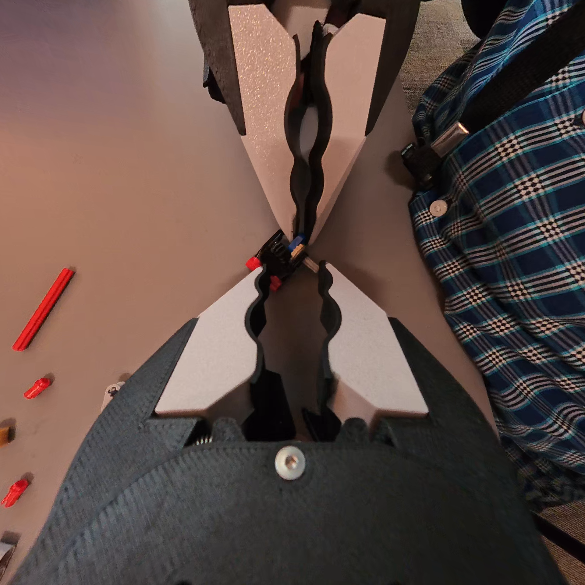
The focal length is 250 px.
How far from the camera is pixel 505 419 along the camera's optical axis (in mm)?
149

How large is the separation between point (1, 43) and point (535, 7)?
0.307m

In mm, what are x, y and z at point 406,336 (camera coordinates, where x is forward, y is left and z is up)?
(84, -39, -15)

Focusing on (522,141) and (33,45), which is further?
(33,45)

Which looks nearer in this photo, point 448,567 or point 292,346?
point 448,567

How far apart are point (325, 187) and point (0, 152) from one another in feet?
0.653

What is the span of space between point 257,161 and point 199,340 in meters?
0.089

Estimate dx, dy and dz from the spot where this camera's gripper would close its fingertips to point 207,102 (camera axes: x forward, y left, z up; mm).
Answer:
(22, 61, 119)

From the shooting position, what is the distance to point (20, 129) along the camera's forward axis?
15.4cm

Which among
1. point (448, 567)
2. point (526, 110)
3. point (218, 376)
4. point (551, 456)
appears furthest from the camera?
point (551, 456)

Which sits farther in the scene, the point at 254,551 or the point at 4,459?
the point at 4,459

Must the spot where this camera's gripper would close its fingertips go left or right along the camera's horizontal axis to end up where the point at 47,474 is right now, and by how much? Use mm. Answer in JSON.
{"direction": "left", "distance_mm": 122}

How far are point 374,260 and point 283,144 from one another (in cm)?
9.2

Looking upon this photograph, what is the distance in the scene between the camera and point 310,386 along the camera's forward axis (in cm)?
14.5

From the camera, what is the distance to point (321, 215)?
13.9 cm

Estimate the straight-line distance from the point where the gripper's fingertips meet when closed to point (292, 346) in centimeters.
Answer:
4.8

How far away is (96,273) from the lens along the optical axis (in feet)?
0.470

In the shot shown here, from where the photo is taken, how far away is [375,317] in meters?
0.092

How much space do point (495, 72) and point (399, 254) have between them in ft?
0.314

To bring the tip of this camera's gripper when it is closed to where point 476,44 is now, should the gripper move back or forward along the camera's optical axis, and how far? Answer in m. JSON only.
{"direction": "forward", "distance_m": 0.029}

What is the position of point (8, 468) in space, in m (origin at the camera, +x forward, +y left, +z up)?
(0.121, 0.140, -0.087)

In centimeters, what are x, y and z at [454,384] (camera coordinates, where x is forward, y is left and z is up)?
(6.9, -4.5, -2.6)

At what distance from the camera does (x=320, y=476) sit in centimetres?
4.7

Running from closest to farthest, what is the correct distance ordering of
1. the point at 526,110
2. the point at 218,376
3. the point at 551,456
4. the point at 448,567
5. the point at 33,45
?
the point at 448,567
the point at 218,376
the point at 526,110
the point at 551,456
the point at 33,45

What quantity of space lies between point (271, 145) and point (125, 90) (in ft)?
0.445

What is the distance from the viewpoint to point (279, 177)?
0.124 metres

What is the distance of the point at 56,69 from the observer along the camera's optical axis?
0.164 metres
